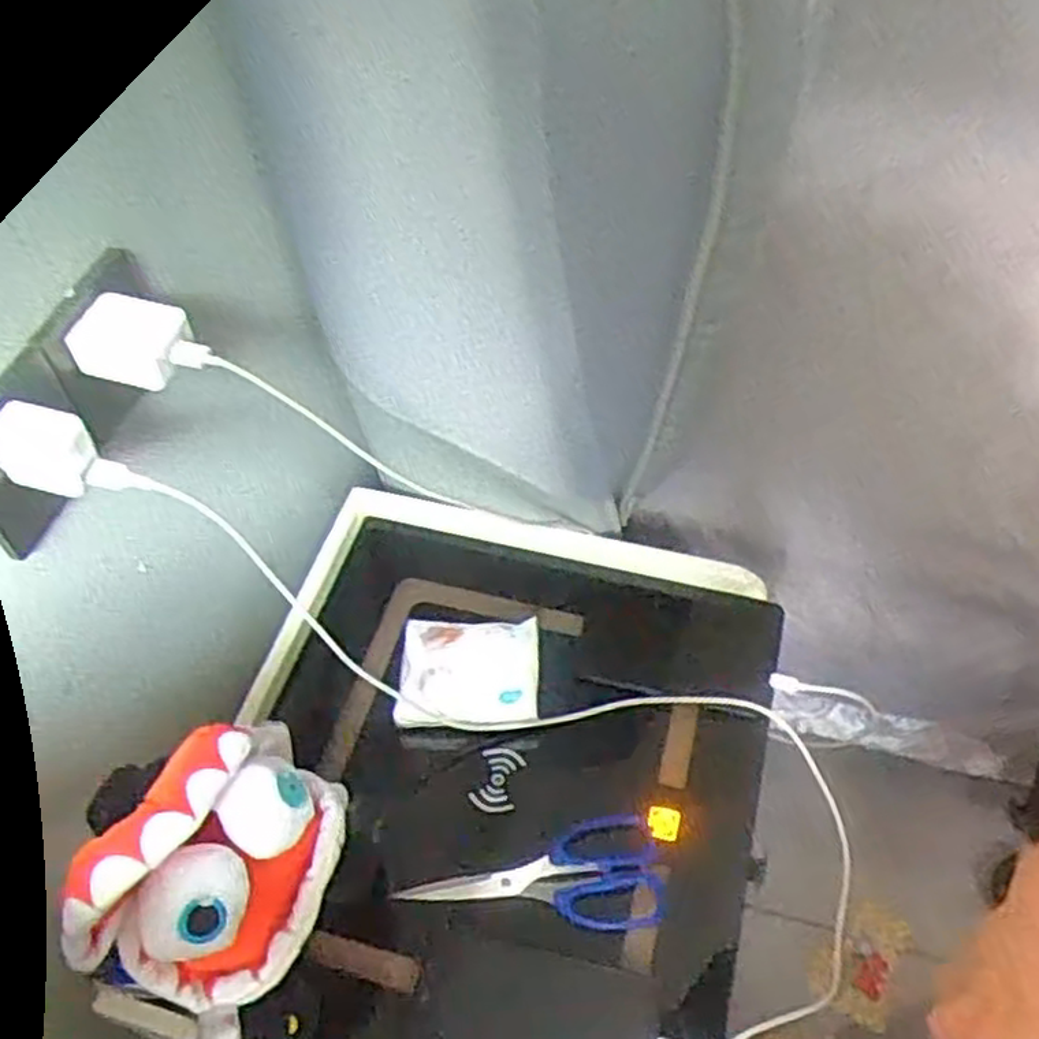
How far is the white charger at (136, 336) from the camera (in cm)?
53.1
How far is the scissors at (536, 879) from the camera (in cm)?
66.4
